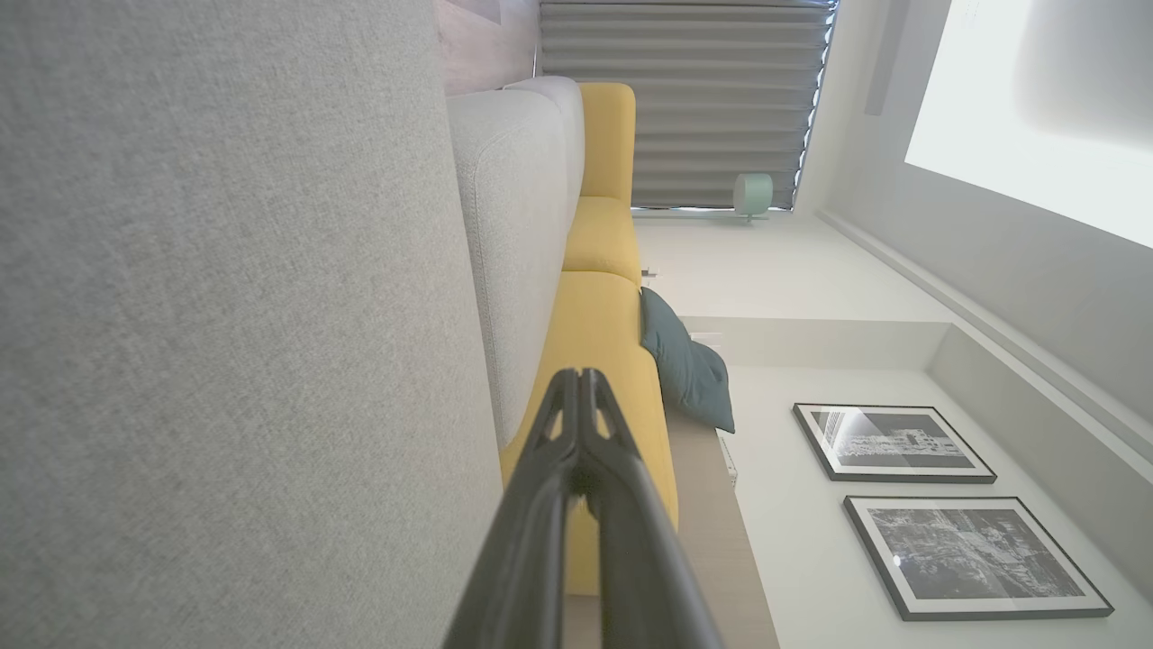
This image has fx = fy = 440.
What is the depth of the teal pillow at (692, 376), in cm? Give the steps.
Real size ≈ 47.3 cm
Opposite edges: (660, 297), (712, 426)
Size in the image = sqrt((712 - 660)^2 + (426 - 297)^2) = 139 px
Distance from the camera = focal length * real size / size in the image = 440 * 47.3 / 139 = 149.7 cm
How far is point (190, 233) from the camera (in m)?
0.13
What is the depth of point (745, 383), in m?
2.08
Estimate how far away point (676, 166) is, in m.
3.53
